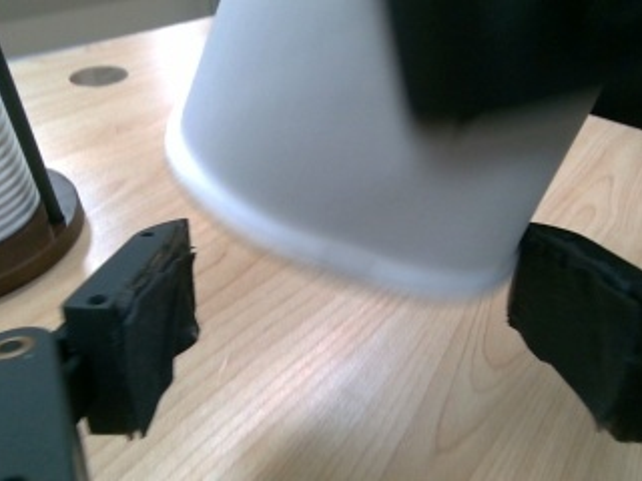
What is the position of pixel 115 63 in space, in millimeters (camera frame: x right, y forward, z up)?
(-197, 410, 170)

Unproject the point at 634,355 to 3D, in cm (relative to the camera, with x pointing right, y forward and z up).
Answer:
(4.8, 6.8, -1.8)

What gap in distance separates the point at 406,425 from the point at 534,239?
97mm

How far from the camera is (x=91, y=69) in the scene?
0.394 metres

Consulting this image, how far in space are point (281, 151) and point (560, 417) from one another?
15.4 cm

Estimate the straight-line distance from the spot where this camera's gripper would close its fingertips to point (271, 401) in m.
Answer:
0.074

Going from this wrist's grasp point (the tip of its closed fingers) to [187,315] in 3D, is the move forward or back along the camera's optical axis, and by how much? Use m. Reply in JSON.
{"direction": "back", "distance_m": 0.020}

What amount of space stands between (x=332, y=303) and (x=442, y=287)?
11.4cm

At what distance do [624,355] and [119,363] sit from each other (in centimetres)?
7.9

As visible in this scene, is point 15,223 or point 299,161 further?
point 15,223

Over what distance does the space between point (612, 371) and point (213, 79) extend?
0.086 metres

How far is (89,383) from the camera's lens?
6.7cm

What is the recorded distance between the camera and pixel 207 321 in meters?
0.187

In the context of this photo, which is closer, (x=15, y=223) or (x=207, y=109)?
(x=207, y=109)

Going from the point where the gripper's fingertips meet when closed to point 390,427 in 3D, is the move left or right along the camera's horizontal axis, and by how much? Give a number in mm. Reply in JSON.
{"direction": "right", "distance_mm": 18}

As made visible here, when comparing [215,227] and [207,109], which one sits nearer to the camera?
[207,109]

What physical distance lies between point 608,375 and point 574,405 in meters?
0.116

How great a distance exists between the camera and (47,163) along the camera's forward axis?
0.891 feet

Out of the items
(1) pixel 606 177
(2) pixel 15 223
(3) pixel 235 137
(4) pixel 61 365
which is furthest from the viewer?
(1) pixel 606 177

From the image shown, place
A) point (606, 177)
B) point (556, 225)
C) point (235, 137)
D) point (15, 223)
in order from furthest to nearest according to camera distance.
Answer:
point (606, 177) → point (556, 225) → point (15, 223) → point (235, 137)

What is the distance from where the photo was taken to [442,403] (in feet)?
0.542

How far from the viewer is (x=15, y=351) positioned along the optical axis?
6.2cm

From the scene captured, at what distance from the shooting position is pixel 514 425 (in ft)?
0.526

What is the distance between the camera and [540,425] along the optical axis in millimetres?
161

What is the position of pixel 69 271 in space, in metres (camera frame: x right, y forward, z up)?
(-0.120, 0.203, -0.015)

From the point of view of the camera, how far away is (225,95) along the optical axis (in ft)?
0.262

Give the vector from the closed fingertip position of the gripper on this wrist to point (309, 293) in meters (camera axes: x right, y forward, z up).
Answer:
(-0.012, 0.089, -0.017)
